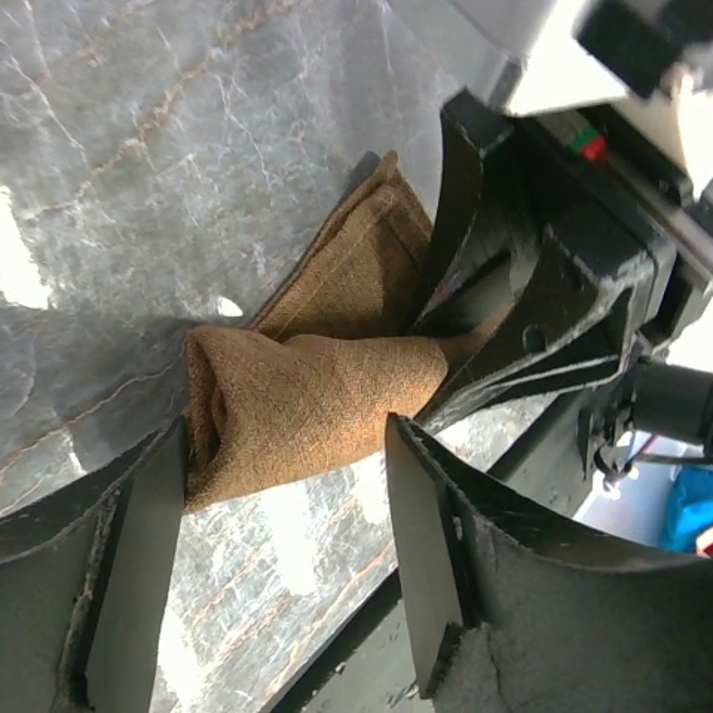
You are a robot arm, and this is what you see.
| fingers to the brown cloth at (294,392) forward along the gripper's pointing direction (centimeters) | 1.6 |
